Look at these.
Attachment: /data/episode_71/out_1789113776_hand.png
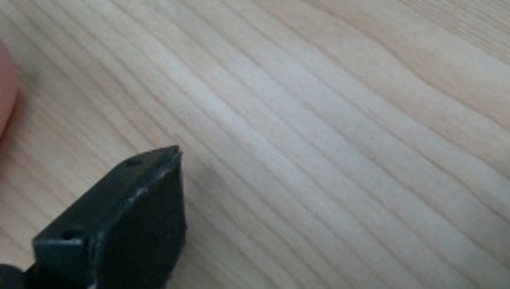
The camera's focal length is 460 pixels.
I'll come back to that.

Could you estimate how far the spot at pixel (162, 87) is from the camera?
5.0 inches
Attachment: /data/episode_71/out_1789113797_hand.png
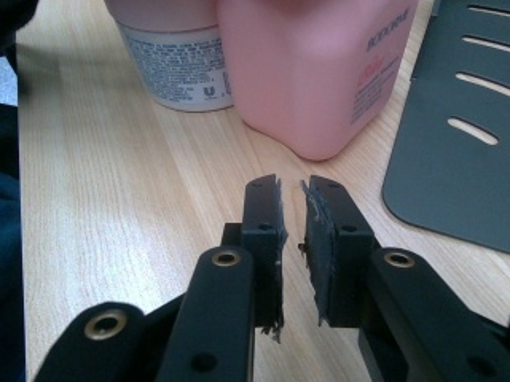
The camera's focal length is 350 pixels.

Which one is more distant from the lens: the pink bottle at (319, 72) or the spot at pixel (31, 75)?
The spot at pixel (31, 75)
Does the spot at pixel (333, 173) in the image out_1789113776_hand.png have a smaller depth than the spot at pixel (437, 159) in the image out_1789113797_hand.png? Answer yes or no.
Yes
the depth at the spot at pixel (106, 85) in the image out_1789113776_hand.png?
5.0 inches
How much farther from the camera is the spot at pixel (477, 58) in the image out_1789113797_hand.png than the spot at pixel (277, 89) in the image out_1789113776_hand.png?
3.4 inches
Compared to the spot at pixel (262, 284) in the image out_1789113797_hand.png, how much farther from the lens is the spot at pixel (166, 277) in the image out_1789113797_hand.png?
2.5 inches
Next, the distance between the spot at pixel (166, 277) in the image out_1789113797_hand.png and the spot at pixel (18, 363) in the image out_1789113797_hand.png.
3.5 inches
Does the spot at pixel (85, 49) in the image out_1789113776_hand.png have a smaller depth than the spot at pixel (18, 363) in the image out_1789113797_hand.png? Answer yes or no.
Yes
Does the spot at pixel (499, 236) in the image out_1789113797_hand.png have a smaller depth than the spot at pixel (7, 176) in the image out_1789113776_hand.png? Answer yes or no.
No
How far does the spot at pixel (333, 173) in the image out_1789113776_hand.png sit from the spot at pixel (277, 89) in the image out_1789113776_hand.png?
1.1 inches
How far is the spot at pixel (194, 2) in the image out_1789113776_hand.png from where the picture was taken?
5.5 inches
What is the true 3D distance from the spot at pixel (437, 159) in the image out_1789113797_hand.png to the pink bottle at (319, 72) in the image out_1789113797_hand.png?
3.1 inches
